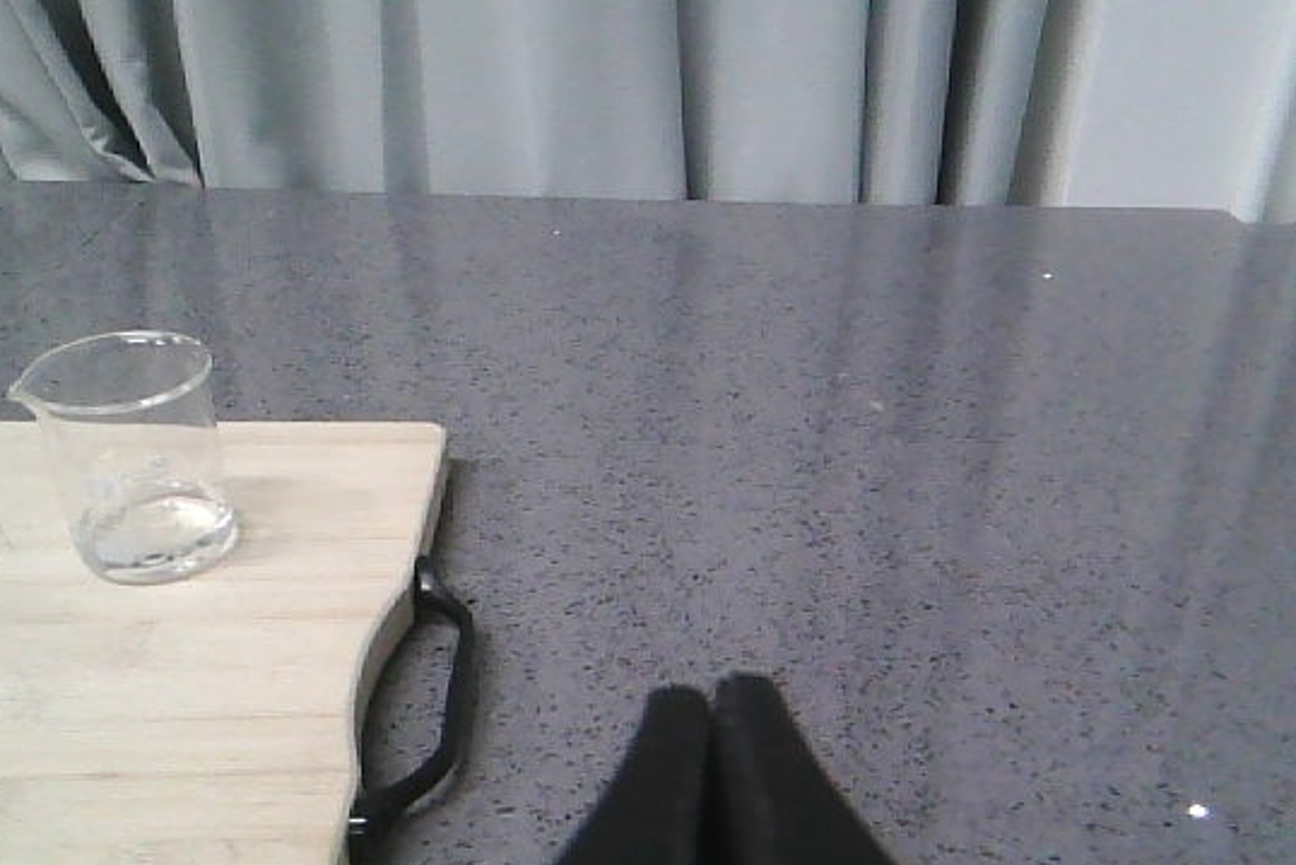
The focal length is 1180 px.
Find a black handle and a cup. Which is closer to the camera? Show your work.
Black handle: pixel (381, 808), depth ≈ 28.8 cm
Cup: pixel (119, 401), depth ≈ 33.6 cm
Comparison: 28.8 < 33.6
Answer: black handle
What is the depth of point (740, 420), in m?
0.500
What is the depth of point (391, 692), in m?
0.345
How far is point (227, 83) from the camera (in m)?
0.697
